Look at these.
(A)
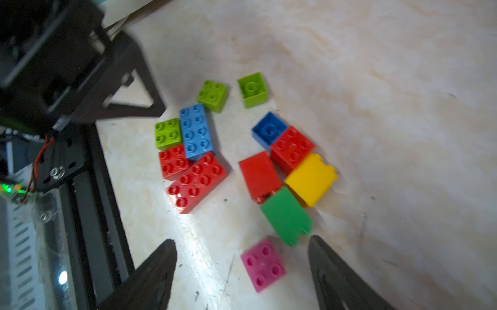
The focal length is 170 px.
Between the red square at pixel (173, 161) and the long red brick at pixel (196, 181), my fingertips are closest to the long red brick.
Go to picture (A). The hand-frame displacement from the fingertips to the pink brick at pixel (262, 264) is 18 millimetres right, 70 millimetres down and 36 millimetres forward.
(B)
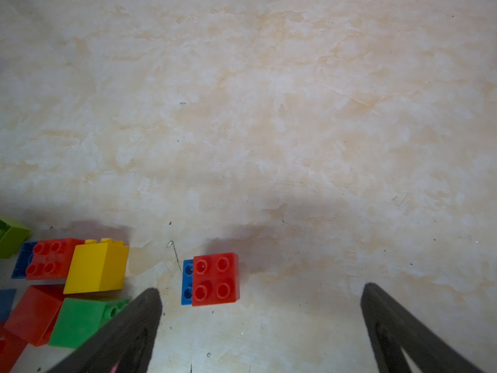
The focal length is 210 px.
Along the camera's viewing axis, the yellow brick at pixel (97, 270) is 187 millimetres out.
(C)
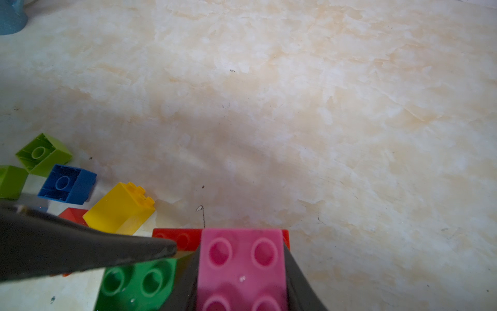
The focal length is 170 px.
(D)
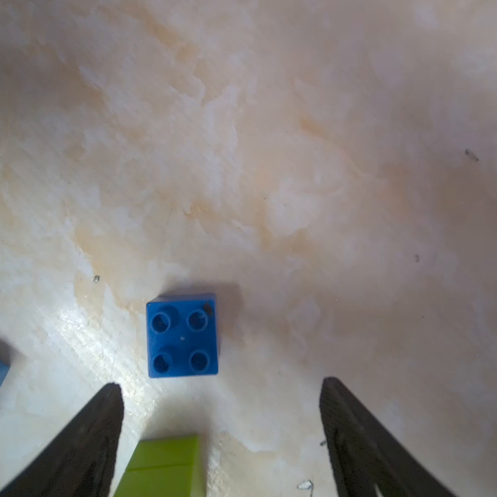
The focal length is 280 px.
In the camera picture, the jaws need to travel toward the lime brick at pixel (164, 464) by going down.
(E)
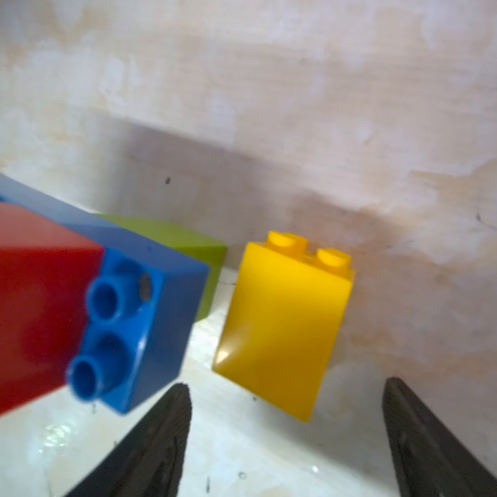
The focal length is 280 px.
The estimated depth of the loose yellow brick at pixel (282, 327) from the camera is 79 millimetres.
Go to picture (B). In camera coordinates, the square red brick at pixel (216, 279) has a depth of 154 millimetres.
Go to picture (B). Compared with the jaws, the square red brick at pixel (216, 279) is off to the left.
